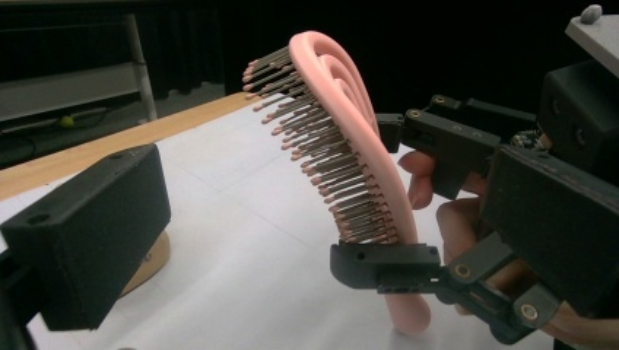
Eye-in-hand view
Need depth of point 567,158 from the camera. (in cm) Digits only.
13
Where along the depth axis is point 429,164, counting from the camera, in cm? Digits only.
18
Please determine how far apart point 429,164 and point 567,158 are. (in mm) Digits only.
62
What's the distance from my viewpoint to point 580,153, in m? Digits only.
0.12
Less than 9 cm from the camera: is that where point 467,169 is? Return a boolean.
false
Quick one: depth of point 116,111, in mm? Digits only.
1974
